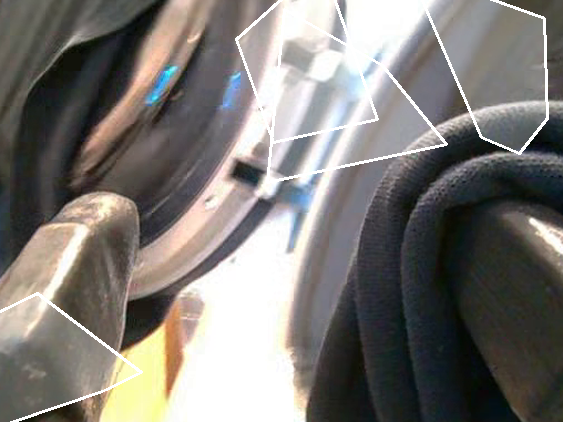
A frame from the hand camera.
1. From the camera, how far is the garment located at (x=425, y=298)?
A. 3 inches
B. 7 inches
A. 3 inches
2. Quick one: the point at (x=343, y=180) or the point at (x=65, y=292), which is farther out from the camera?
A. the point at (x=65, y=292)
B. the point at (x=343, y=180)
B. the point at (x=343, y=180)
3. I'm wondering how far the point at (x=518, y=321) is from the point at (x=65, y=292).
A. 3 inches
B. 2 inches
A. 3 inches
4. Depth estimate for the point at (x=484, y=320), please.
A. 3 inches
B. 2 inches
A. 3 inches
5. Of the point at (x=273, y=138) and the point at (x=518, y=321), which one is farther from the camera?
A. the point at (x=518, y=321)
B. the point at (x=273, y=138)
B. the point at (x=273, y=138)
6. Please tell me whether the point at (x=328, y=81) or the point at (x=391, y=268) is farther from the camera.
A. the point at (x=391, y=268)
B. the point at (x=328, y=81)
B. the point at (x=328, y=81)
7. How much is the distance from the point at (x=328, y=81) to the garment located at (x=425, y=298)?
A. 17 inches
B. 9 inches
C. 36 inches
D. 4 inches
B. 9 inches
